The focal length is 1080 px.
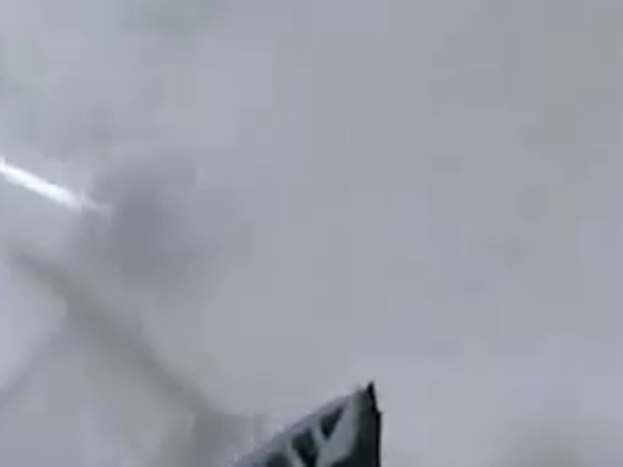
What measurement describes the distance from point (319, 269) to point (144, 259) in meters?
0.026

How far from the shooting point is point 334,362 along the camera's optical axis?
16.8 cm

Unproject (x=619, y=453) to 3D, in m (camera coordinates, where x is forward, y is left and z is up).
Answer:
(0.170, -0.050, -0.036)

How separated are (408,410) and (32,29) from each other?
0.078m

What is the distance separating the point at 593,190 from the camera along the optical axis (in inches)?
6.20

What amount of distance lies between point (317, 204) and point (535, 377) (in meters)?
0.044

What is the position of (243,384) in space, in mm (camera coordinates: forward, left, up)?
(171, 11, -24)

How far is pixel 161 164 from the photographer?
16.2cm

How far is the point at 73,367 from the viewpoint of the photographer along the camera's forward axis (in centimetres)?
17.5

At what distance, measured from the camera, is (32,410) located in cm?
17.8

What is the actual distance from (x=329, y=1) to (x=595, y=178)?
0.046m

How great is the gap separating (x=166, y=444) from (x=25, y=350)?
2.6 centimetres

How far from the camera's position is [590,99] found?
0.505ft

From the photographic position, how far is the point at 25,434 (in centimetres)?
18.0

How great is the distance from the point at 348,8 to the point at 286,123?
0.019 m

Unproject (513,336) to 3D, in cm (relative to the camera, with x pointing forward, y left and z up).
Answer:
(16.5, -3.1, -1.6)

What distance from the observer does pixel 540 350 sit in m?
0.166

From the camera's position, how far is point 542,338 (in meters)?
0.165
